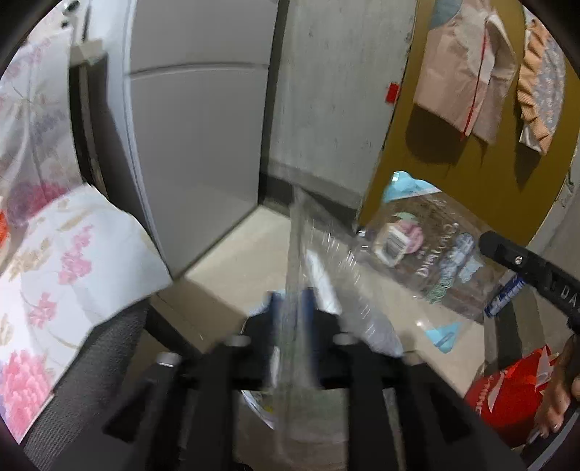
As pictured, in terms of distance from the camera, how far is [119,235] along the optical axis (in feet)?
0.506

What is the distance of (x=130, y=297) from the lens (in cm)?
12.3

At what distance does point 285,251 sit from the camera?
2.723ft

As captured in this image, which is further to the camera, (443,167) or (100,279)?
(443,167)

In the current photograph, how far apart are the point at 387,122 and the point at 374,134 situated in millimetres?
66

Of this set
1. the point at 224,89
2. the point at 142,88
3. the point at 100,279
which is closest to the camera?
the point at 100,279

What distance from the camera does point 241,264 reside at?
0.759 m

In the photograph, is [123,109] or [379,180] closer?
[123,109]

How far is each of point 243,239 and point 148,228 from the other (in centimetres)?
38.9

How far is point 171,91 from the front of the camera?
345 millimetres

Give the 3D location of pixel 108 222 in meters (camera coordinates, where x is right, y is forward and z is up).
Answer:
(-0.176, 0.165, 0.022)

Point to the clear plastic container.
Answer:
(326, 290)

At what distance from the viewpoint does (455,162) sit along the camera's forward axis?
525mm

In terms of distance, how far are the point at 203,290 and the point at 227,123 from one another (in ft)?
1.688

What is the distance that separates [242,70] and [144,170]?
397 millimetres

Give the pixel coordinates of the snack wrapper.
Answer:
(424, 254)

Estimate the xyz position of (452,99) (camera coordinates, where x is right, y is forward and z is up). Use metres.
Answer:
(0.413, 0.361, 0.368)

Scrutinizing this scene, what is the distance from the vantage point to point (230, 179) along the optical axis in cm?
71.3

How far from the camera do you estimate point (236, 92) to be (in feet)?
1.712
